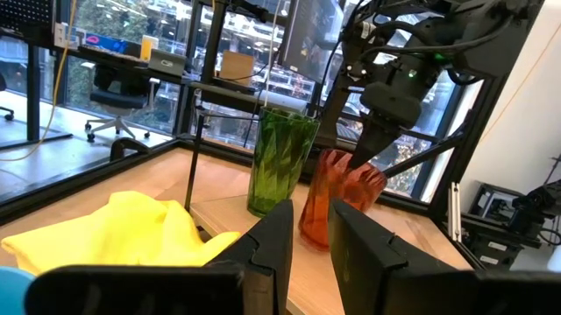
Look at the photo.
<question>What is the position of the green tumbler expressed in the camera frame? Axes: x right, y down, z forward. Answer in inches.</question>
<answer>(0.2, -1.8, 15.6)</answer>
